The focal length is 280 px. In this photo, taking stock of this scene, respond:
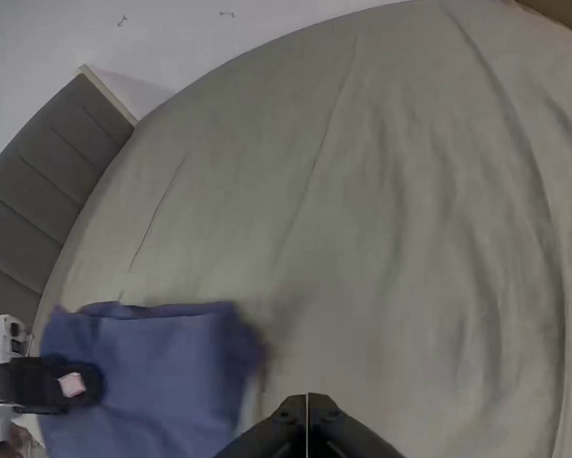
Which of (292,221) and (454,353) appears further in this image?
(292,221)

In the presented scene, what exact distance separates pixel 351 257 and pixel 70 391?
0.905 ft

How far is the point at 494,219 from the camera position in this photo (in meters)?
0.18

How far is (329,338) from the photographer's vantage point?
0.18 m

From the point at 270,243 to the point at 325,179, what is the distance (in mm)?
86

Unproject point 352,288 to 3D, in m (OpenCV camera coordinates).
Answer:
(0.049, 0.042, 0.198)

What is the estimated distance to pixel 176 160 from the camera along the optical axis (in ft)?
1.67

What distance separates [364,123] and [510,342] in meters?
0.27

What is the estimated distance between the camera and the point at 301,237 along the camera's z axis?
24.9 cm

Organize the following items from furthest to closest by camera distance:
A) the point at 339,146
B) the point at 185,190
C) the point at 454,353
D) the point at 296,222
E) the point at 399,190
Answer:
the point at 185,190
the point at 339,146
the point at 296,222
the point at 399,190
the point at 454,353

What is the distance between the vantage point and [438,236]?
190mm

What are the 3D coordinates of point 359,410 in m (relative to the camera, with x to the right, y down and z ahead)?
(0.045, 0.111, 0.144)

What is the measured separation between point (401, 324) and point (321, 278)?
0.07m

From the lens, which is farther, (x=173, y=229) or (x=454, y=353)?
(x=173, y=229)

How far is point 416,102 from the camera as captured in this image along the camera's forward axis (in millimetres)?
299

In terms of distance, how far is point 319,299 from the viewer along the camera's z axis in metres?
0.20

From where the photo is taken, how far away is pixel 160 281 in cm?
31.3

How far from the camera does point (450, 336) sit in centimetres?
14.6

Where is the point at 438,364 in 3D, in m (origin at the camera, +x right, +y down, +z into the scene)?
(0.093, 0.079, 0.140)

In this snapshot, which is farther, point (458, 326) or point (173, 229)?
point (173, 229)

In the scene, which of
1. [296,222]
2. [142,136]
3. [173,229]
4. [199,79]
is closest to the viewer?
[296,222]

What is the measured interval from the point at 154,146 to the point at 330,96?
0.48 meters

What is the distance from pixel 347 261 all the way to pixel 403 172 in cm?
10.2
